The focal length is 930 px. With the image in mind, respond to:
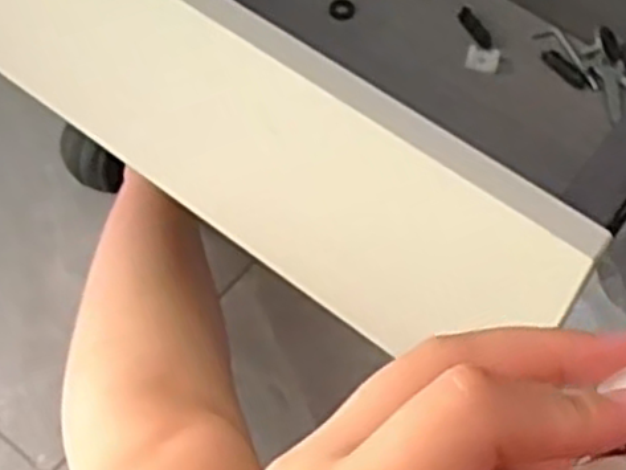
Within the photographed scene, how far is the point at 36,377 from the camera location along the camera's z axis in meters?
0.83

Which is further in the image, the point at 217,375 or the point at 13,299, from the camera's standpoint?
the point at 13,299

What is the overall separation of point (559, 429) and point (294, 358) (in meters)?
0.67

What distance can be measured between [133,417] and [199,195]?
5.94 inches

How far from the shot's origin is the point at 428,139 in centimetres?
42.2

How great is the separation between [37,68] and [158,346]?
0.22m

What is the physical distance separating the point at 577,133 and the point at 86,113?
350mm

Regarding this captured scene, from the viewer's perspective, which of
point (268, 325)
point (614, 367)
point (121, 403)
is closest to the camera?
point (614, 367)

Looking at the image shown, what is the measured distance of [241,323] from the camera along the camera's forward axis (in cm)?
85.4

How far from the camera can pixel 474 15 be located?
0.69 metres

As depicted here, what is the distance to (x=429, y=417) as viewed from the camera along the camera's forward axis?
6.87 inches

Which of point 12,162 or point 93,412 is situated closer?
point 93,412

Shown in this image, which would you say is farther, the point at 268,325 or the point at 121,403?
the point at 268,325

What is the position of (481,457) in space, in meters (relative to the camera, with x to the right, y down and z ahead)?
(0.031, 0.042, 0.175)

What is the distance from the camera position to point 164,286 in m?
0.66

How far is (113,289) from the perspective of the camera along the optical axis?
66.0cm

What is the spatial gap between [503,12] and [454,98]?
0.09m

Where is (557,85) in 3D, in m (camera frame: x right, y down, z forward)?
(0.177, -0.108, 0.665)

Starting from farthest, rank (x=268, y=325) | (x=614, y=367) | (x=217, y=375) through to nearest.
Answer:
(x=268, y=325)
(x=217, y=375)
(x=614, y=367)

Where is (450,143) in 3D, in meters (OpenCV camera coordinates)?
(0.063, -0.042, 0.420)

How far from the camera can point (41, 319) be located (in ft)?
2.82

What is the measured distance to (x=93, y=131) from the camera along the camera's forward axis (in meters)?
0.66

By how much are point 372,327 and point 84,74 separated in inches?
10.12
